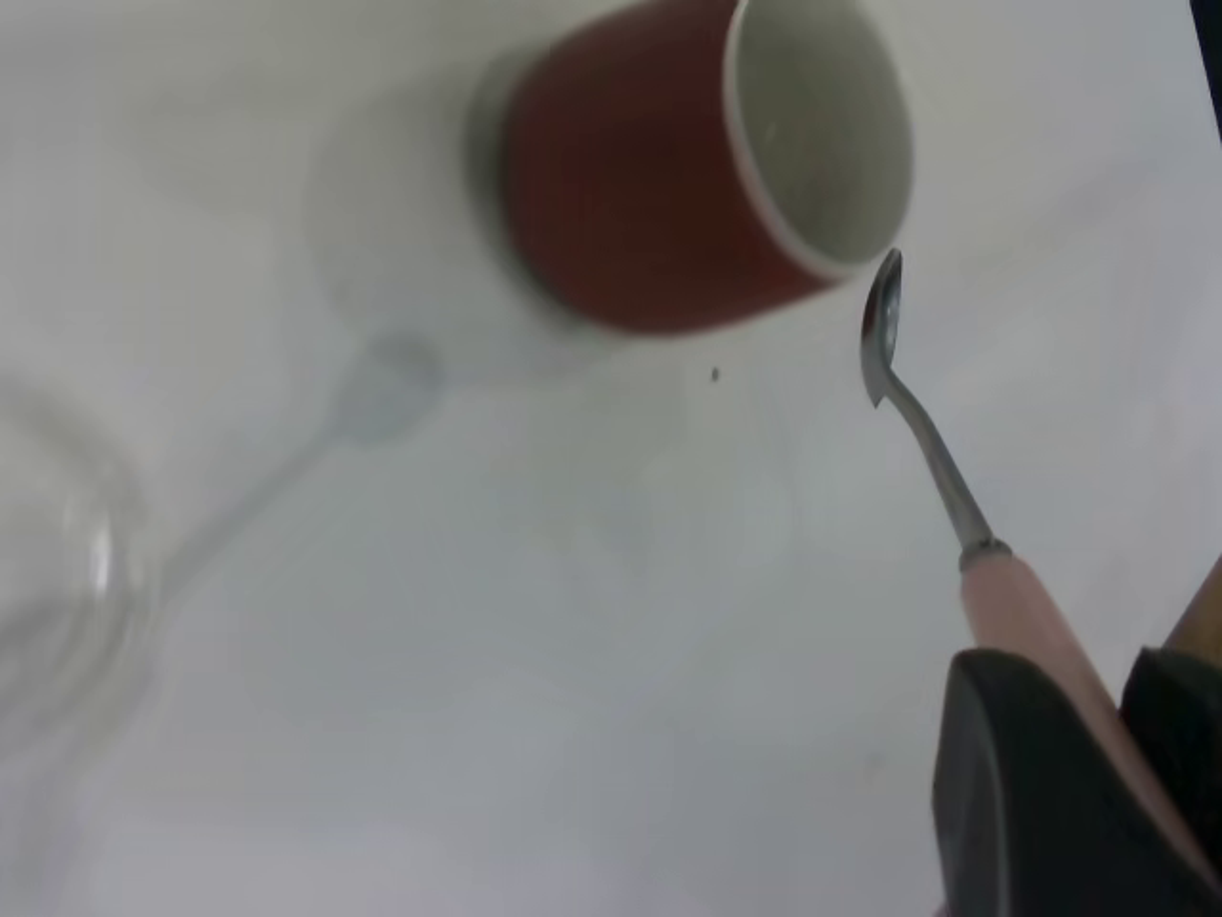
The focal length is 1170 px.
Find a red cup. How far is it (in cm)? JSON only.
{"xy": [707, 167], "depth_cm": 27.8}
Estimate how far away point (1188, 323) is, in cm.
69.0
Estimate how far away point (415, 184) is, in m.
0.33
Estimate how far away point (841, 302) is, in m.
0.46
